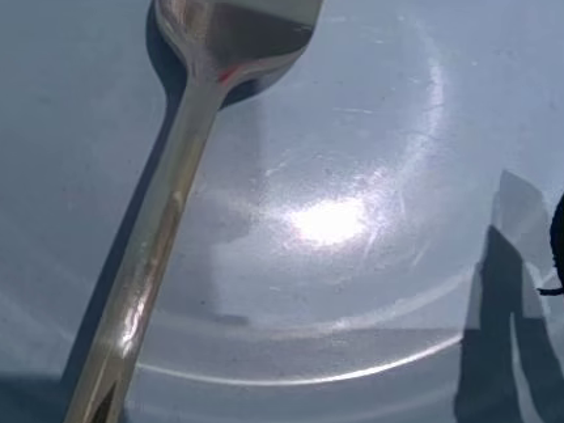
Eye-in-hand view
the spot at pixel (521,263) z-depth (centimetres) ... 14.2
the spot at pixel (530,199) camera range (centimetres) ... 14.6
measured depth of the fork at (208,34) (centimetres) ... 13.6
